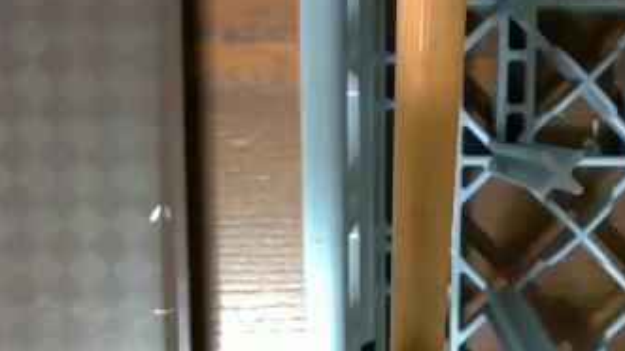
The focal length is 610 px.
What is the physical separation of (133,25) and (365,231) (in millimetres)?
128

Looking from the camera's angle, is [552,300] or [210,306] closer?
[552,300]

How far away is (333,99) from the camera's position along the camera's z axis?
0.14m

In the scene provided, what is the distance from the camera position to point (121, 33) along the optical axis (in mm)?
242

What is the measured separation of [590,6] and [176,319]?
0.19 metres

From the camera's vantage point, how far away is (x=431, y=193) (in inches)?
2.89

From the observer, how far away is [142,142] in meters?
0.24

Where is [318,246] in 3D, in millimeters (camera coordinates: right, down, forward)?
(2, 16, 137)

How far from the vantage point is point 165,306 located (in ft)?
0.82

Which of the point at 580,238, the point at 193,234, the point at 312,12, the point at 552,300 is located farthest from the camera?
the point at 193,234

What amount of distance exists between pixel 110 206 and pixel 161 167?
0.03 meters

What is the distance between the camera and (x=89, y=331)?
254 mm

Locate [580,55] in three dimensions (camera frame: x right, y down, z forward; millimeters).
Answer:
(96, -43, 210)

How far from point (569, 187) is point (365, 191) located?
56mm

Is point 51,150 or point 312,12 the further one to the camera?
point 51,150

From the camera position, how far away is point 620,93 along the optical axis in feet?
0.68

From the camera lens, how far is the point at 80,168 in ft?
0.82

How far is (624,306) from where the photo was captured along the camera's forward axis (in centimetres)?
21.2

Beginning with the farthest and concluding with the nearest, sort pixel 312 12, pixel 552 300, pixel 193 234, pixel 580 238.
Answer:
pixel 193 234, pixel 552 300, pixel 580 238, pixel 312 12

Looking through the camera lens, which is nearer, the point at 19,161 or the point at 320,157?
the point at 320,157

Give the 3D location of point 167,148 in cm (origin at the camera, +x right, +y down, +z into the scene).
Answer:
(-5.4, -1.0, 24.3)

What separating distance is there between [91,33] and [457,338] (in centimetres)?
17.6

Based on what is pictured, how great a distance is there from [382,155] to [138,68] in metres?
0.10
